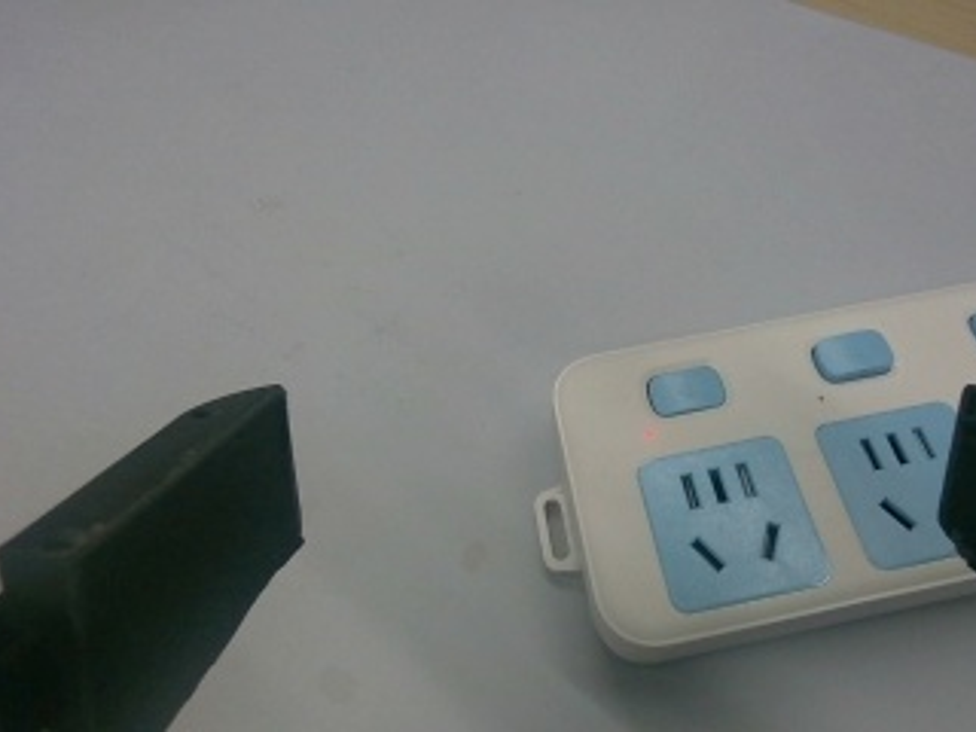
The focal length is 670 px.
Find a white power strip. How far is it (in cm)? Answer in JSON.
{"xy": [739, 513], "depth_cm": 14.3}
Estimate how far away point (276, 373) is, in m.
0.204
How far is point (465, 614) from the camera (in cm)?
16.3
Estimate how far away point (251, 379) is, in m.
0.203
